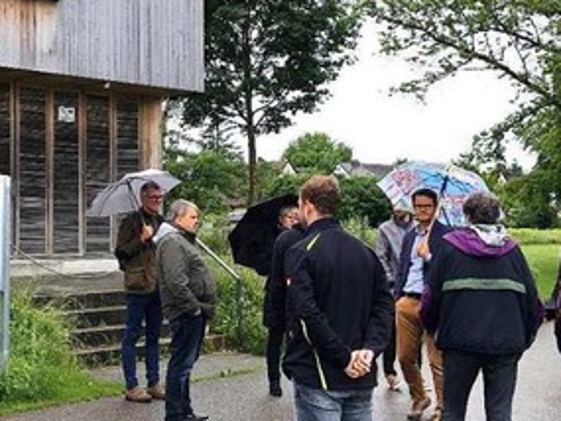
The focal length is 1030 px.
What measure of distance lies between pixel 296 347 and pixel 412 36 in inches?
930

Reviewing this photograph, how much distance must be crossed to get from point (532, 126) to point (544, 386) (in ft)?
61.0

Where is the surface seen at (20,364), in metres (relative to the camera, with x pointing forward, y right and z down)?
(9.19, -2.35, 1.40)

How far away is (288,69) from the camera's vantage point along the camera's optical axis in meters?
25.9

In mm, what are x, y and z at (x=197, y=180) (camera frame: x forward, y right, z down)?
(27524, -2233, -823)

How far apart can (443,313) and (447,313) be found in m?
0.04

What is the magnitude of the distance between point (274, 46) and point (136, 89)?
957 cm

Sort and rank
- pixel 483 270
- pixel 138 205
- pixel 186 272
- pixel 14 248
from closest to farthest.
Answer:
pixel 483 270 → pixel 186 272 → pixel 138 205 → pixel 14 248

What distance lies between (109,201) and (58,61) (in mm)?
4830

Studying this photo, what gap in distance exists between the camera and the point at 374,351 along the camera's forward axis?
5.13 meters

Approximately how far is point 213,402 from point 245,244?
4.76ft

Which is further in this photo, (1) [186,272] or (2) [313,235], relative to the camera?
(1) [186,272]

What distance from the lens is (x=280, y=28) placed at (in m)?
25.5

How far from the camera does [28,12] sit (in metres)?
14.6

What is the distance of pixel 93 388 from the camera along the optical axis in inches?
378

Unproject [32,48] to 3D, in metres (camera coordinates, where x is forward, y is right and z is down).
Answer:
(14.64, -3.61, -2.37)

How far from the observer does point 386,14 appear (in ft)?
90.9

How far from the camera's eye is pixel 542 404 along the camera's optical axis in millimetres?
9562

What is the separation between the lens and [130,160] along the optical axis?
55.5 feet

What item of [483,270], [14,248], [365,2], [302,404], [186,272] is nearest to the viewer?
[302,404]

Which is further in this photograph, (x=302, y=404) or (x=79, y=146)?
(x=79, y=146)

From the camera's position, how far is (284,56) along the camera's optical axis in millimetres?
25813
